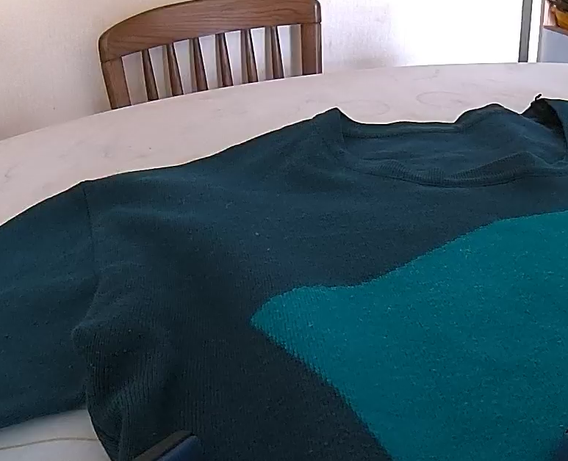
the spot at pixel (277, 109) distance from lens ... 42cm
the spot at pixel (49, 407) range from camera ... 17cm
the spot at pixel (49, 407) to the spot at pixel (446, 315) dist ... 14cm
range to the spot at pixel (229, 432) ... 14cm
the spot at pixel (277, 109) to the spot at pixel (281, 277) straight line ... 25cm
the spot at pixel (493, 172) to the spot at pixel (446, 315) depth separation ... 10cm
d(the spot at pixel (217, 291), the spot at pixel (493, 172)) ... 17cm
